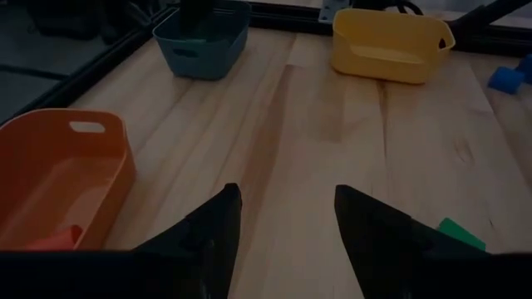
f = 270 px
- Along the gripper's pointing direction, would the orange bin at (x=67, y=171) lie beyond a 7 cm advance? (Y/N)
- Y
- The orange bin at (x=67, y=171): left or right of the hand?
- Left
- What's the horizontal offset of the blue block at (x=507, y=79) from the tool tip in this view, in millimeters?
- 311 mm right
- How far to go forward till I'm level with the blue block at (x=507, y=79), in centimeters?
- Roughly 27.5 cm
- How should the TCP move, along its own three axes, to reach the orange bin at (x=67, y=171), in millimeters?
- 203 mm left; 49 mm down; 138 mm forward
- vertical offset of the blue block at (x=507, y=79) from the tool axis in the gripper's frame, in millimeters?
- 26 mm up
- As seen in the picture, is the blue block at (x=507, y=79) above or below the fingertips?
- Above
